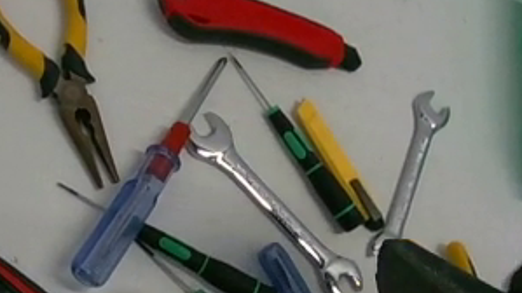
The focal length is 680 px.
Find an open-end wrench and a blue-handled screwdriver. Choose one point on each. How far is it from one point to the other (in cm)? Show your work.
Open-end wrench: at (212, 147), depth ≈ 43.9 cm
Blue-handled screwdriver: at (281, 269), depth ≈ 42.2 cm
Gap across the image ≈ 8.7 cm
Depth gap = 43.9 - 42.2 = 1.7 cm
Total distance = √(gap across the image² + depth gap²) = √(8.7² + 1.7²) = 8.9 cm
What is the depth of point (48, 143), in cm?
40.8
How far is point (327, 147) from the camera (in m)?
0.47
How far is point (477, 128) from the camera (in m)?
0.53
